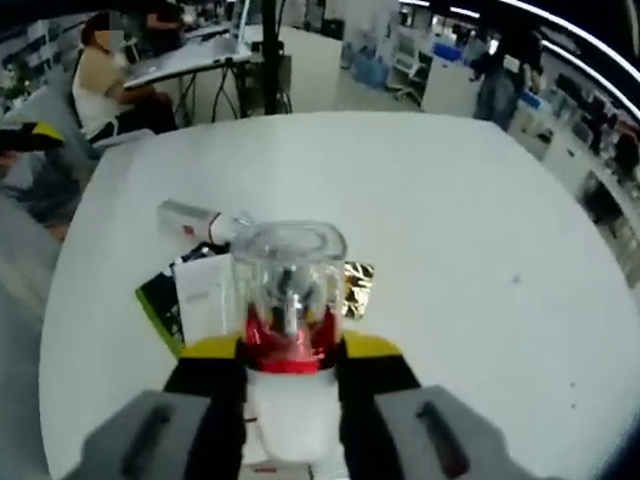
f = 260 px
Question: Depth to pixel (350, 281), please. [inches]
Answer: about 10 in

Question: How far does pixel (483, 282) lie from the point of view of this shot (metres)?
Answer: about 0.27 m

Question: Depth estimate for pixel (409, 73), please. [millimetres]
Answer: about 2454 mm

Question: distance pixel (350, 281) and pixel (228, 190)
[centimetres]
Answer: about 20 cm

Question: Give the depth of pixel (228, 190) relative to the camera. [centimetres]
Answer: about 32 cm

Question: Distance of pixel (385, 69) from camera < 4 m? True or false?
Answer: true

